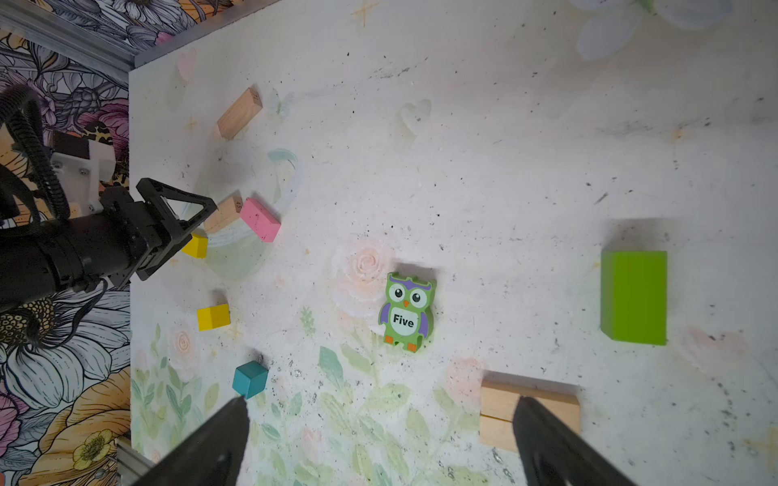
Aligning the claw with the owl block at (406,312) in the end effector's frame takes 2.8 cm right and 8.2 cm down.
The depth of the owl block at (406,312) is 27.3 cm.
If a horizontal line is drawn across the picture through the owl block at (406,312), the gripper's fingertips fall below it.
